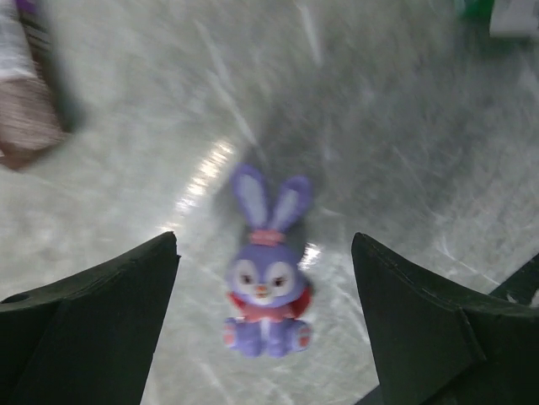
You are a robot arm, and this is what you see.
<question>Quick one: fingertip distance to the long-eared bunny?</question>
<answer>22mm.</answer>
